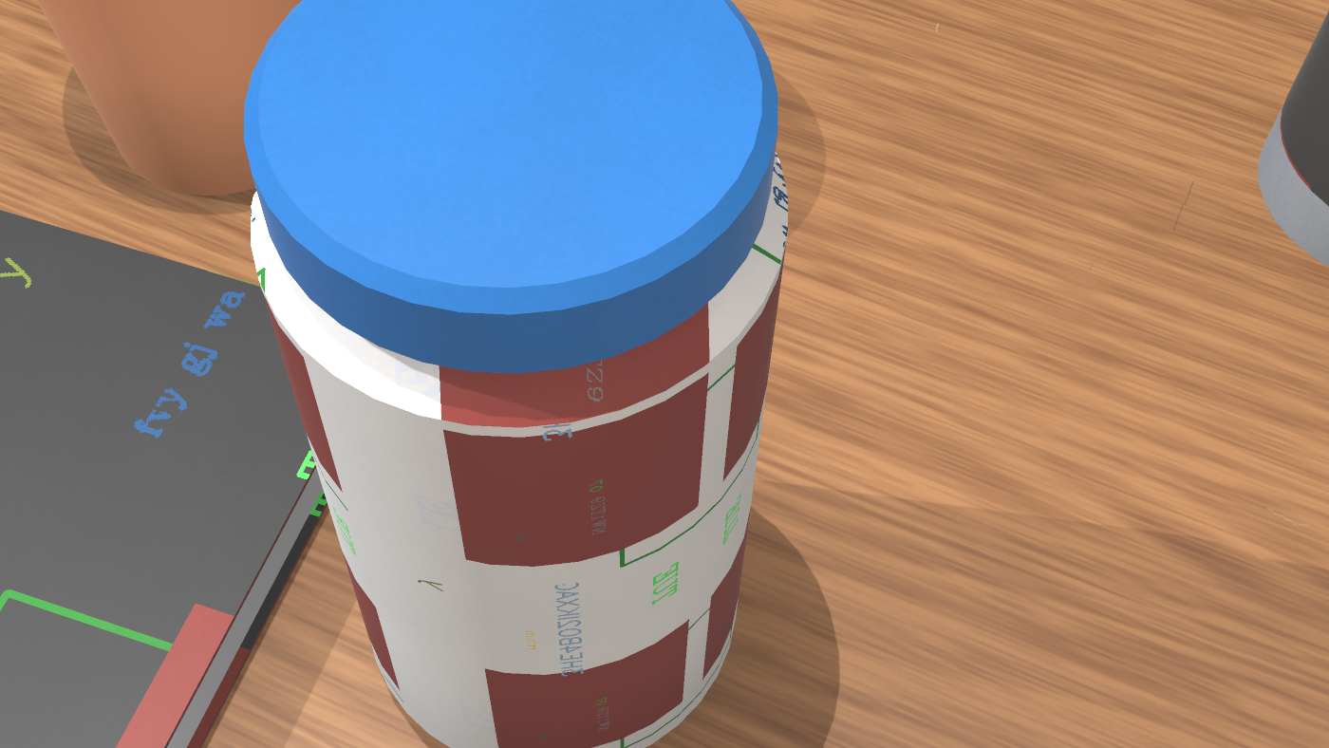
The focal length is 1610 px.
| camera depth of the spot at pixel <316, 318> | 0.186 m. |
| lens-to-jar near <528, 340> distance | 0.172 m. |
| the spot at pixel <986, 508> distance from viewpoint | 0.311 m. |
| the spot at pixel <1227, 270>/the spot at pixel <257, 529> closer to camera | The spot at pixel <257, 529>. |
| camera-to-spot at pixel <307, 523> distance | 0.305 m. |
